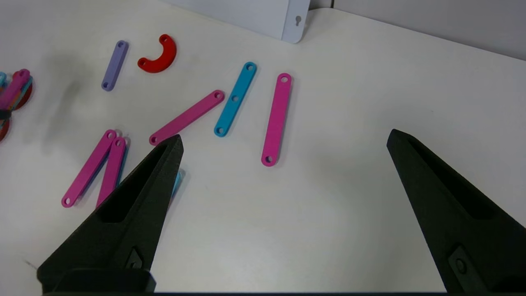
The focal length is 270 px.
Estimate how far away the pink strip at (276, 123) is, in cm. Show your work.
True size ≈ 13.4 cm
Endpoints: (268, 166), (286, 73)
Apparent size = √((286 − 268)² + (166 − 73)²) = 95 px
Depth = focal length × true size ÷ apparent size = 270 × 13.4 ÷ 95 = 38.1 cm
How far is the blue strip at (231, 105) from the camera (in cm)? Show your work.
True size ≈ 12.0 cm
Endpoints: (218, 136), (252, 62)
Apparent size = √((252 − 218)² + (136 − 62)²) = 81 px
Depth = focal length × true size ÷ apparent size = 270 × 12.0 ÷ 81 = 40.0 cm
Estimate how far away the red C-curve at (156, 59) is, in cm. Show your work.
True size ≈ 6.4 cm
Endpoints: (146, 71), (173, 41)
Apparent size = √((173 − 146)² + (71 − 41)²) = 40 px
Depth = focal length × true size ÷ apparent size = 270 × 6.4 ÷ 40 = 43.2 cm
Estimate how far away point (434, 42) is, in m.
0.362
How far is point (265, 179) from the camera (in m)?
0.359
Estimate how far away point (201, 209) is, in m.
0.363
